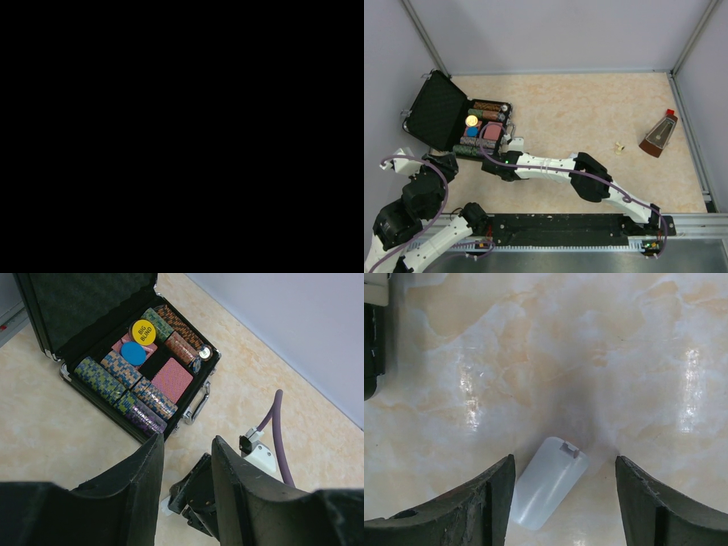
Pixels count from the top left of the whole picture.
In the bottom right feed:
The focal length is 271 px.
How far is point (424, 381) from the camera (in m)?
0.14
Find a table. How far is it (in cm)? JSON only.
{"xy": [682, 348], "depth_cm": 13.4}
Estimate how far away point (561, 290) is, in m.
0.13
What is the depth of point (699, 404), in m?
0.14
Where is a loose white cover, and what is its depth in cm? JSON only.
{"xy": [548, 488], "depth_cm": 15.1}
